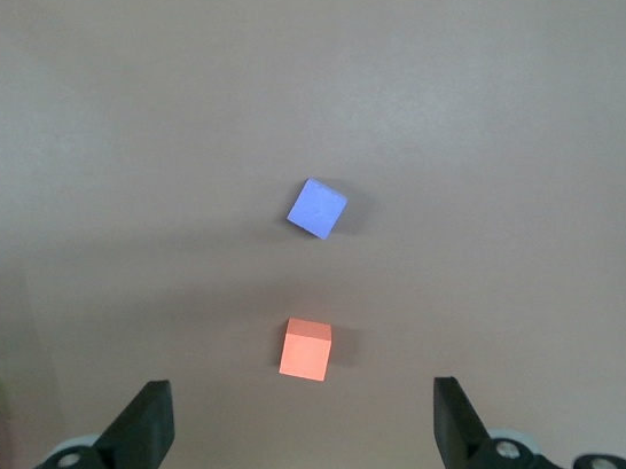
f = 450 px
<question>How far are the orange block at (307, 351) and the point at (84, 49) from each other? [cm]</question>
<answer>51.2 cm</answer>
<question>What's the z-distance of the orange block at (307, 351) from the camera? [cm]</question>
<answer>60.9 cm</answer>
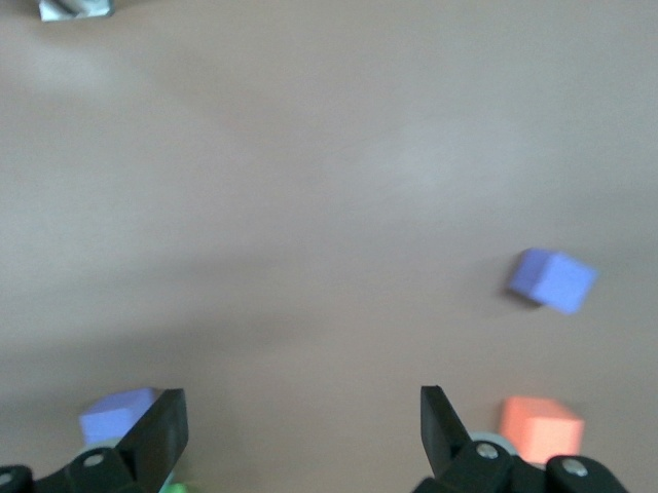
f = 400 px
<question>How far are the point at (317, 401) and the orange block at (542, 428) from each other? [cm]</question>
<answer>29.1 cm</answer>
<question>What's the z-distance of the point at (311, 259) from the camera? [cm]</question>
<answer>52.3 cm</answer>
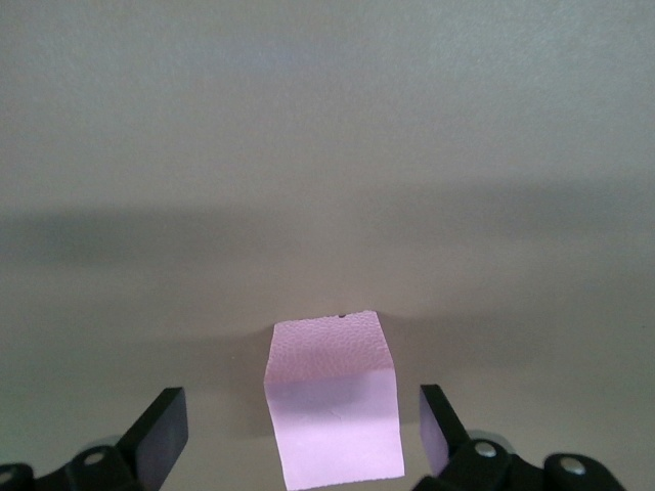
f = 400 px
<question>How far are the pale pink block at (333, 404) and the point at (335, 463) from each other? [cm]</question>
<answer>3.4 cm</answer>
<question>What's the z-distance of the pale pink block at (333, 404) from the camera? [cm]</question>
<answer>18.1 cm</answer>
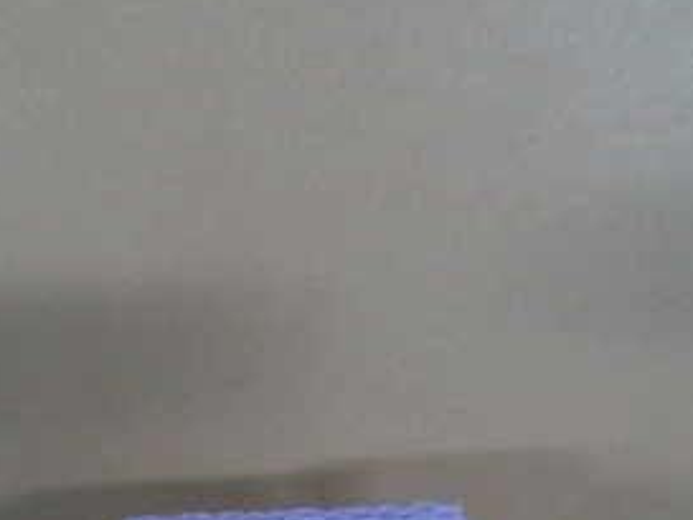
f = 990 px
<question>How far are the point at (440, 394) and the point at (26, 348) from each other? [cm]</question>
<answer>9.5 cm</answer>
<question>What's the z-distance of the point at (404, 442) from the camera? [cm]</question>
<answer>22.3 cm</answer>
